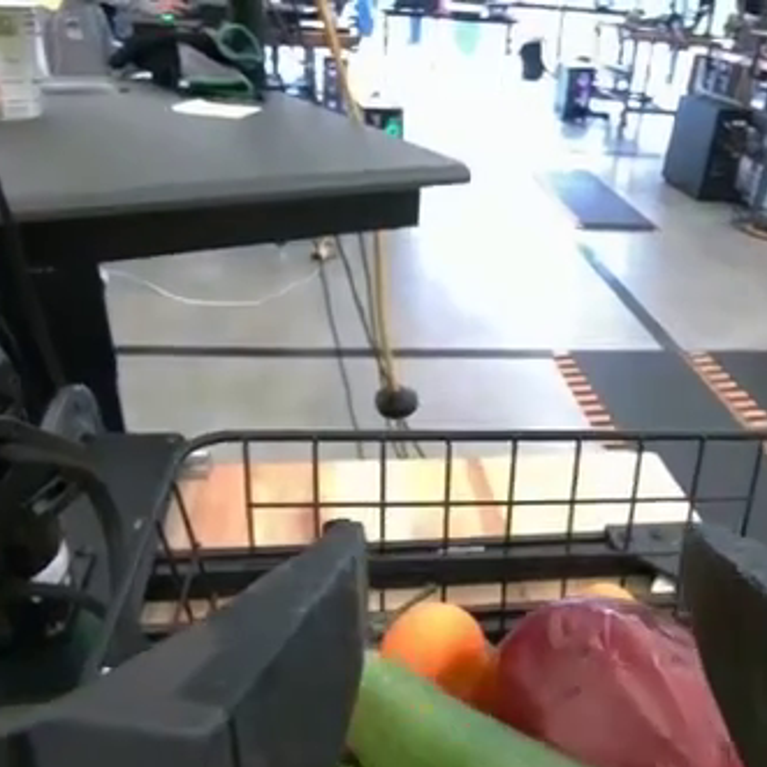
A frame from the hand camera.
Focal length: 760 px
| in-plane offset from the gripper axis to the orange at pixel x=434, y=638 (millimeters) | left by 22; down by 110 |
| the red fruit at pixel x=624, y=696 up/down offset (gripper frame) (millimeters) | down by 97 |
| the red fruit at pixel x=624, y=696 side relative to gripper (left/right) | right |
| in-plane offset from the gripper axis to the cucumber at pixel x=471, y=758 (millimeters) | left by 9; down by 104 |
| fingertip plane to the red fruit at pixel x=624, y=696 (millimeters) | 82 |
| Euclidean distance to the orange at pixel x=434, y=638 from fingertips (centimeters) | 16.9 |
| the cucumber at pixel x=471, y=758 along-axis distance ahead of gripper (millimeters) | 65 |
